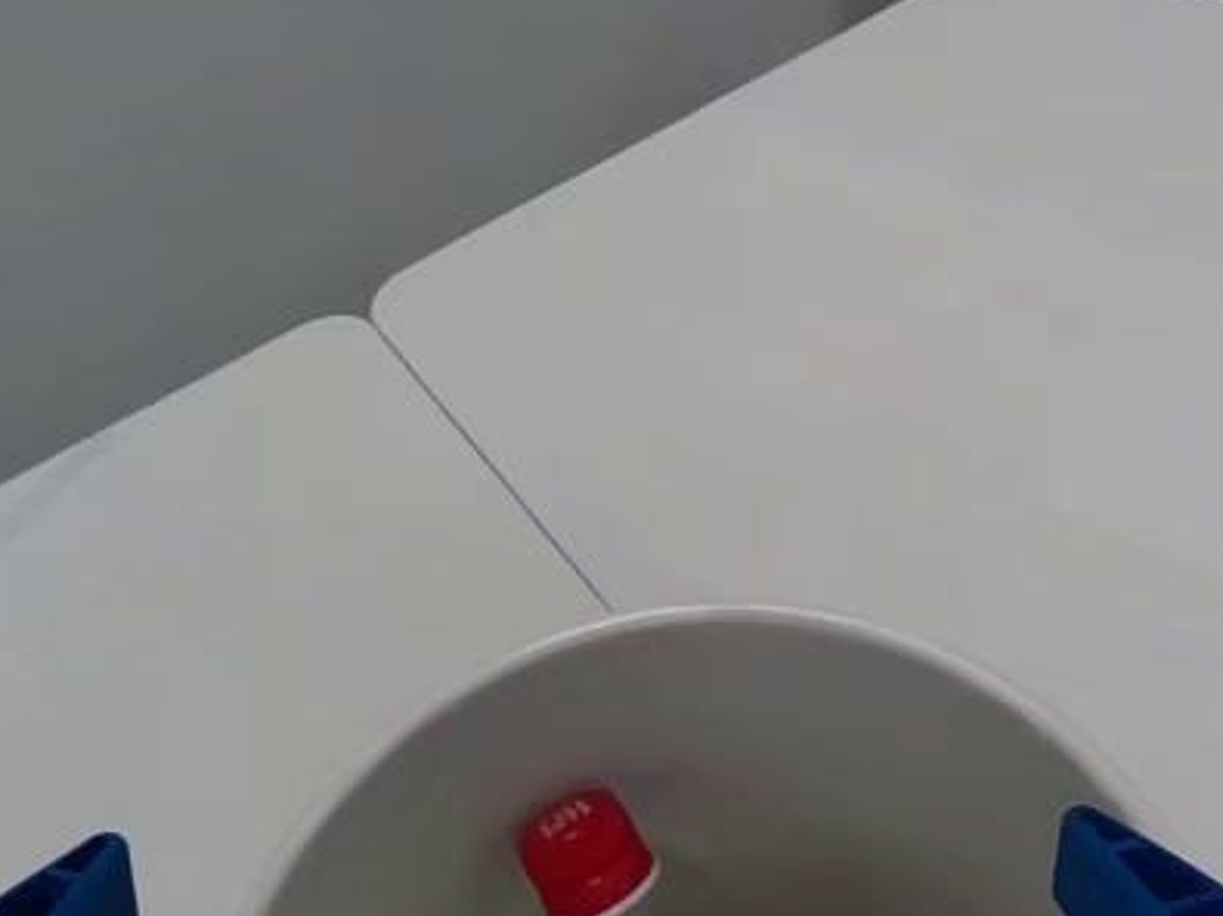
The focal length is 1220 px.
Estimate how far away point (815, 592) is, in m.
0.575
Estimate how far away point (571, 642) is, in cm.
30.5
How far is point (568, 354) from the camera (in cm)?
72.6
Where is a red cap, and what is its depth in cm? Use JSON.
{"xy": [586, 852], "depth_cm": 31.5}
